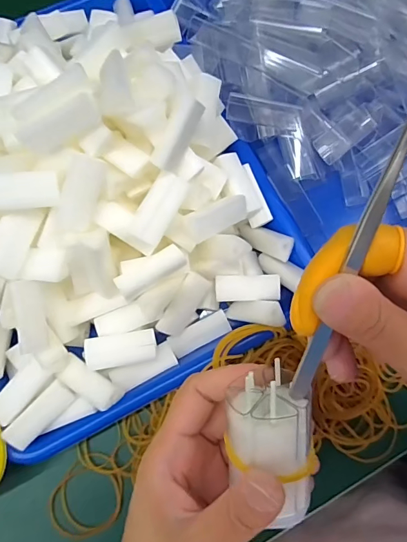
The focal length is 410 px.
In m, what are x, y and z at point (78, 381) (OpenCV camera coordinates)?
(-0.081, 0.071, 0.282)

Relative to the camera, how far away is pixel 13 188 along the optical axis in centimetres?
24.4

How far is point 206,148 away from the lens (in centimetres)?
27.9

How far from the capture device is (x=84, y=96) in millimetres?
221

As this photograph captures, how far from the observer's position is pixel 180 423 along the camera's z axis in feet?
0.70

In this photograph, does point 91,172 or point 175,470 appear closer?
point 175,470

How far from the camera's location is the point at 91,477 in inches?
12.20

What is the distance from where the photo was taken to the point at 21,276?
257 mm

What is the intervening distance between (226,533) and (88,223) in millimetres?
181

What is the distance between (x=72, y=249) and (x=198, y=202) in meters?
0.08

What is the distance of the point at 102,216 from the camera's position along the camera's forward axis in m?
0.26

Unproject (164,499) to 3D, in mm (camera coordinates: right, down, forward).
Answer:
(-17, 106, 200)

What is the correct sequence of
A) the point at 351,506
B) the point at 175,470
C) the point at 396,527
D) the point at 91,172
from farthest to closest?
the point at 351,506 → the point at 396,527 → the point at 91,172 → the point at 175,470

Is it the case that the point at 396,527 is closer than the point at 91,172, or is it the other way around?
the point at 91,172

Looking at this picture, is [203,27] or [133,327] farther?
[203,27]

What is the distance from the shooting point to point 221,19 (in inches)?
12.92

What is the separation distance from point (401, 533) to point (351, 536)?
34 millimetres

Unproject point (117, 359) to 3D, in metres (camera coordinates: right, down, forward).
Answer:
(-0.056, 0.058, 0.282)

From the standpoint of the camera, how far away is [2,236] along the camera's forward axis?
25.1 centimetres

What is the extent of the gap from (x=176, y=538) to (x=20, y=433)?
0.14 meters

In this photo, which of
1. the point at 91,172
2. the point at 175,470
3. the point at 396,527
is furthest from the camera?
the point at 396,527

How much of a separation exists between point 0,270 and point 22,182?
52 mm

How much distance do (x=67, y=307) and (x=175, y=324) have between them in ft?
0.24
